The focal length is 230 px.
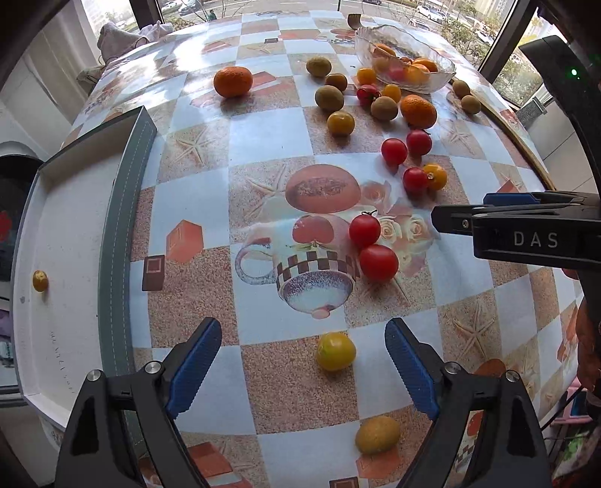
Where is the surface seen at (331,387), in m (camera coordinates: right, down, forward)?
(0.017, 0.080, 0.125)

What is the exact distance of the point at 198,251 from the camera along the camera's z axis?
0.477 ft

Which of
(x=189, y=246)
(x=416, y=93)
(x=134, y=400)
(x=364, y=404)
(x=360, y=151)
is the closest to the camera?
(x=134, y=400)

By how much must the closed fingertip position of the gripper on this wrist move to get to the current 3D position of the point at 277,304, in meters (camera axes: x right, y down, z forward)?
(-0.015, -0.006, 0.008)

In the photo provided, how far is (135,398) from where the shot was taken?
0.049 meters

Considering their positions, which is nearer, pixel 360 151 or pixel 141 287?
pixel 141 287

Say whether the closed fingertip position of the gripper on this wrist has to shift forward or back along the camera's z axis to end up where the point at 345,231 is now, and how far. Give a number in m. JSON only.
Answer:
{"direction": "forward", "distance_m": 0.021}

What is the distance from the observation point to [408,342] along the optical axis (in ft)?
0.282

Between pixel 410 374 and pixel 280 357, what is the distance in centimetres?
7.9

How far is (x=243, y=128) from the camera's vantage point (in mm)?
175

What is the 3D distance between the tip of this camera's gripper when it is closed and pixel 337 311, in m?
0.023

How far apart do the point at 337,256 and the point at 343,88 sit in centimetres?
17.1

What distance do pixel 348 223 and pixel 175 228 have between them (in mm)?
123

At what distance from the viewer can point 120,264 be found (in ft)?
0.417

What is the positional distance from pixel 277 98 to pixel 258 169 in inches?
3.65

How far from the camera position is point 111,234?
117mm

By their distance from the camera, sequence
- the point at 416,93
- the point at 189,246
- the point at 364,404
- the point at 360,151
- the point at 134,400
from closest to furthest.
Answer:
the point at 134,400, the point at 364,404, the point at 189,246, the point at 360,151, the point at 416,93

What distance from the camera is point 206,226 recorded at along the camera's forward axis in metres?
0.150

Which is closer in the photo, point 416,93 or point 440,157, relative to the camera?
point 440,157

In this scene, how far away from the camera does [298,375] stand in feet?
0.416

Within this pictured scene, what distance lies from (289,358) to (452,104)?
1.098ft

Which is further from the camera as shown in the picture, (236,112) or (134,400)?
(236,112)

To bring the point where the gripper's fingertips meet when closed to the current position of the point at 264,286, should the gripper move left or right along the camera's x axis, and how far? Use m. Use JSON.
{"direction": "left", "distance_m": 0.023}

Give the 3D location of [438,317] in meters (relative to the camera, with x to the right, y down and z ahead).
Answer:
(0.094, 0.042, 0.137)

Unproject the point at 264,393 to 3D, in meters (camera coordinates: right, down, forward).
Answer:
(-0.023, 0.084, 0.123)

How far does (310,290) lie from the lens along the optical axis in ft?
0.463

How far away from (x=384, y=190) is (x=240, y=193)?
0.106 meters
